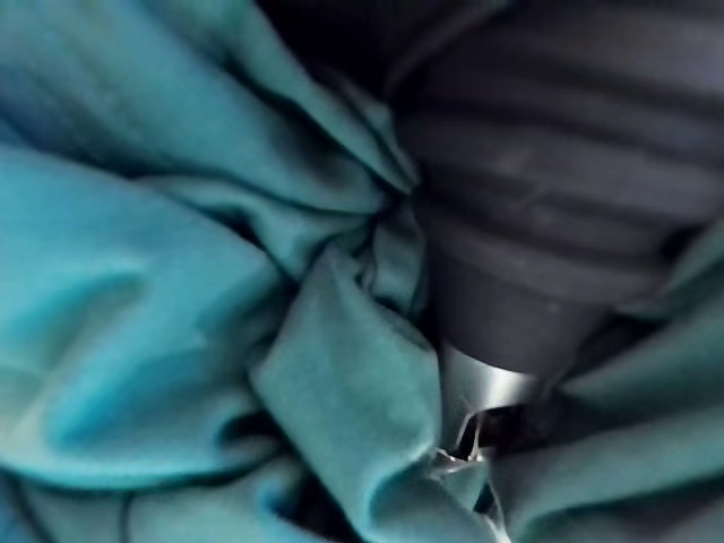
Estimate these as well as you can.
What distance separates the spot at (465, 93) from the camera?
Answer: About 54 millimetres.
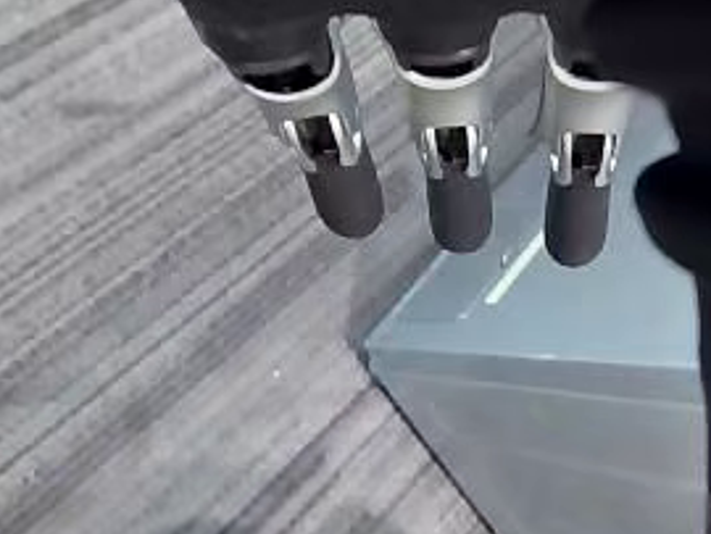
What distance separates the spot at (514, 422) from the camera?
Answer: About 576 millimetres.
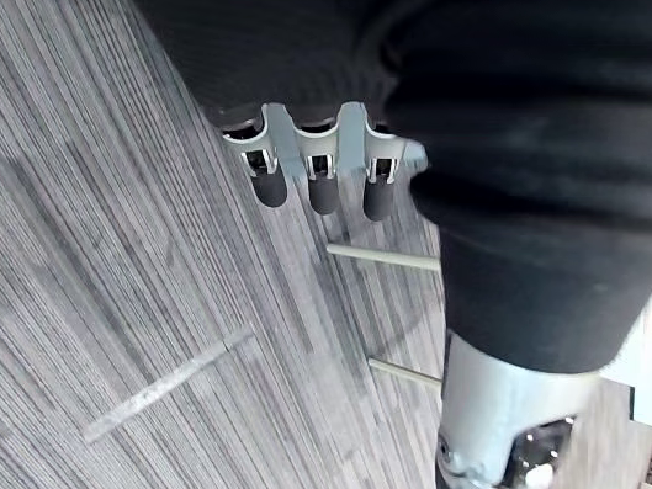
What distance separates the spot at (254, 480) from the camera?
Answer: About 794 millimetres.
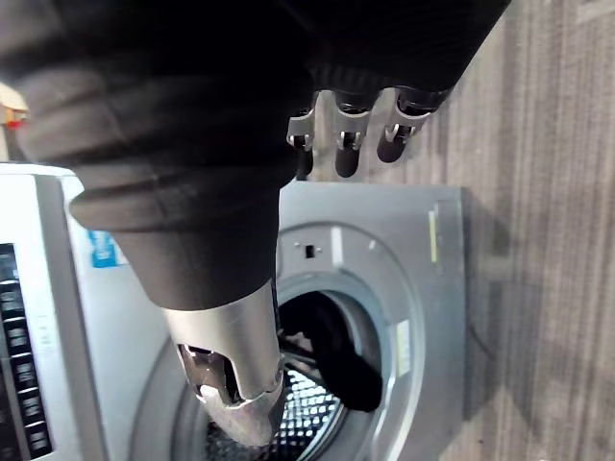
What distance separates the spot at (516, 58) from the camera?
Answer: About 519 millimetres.
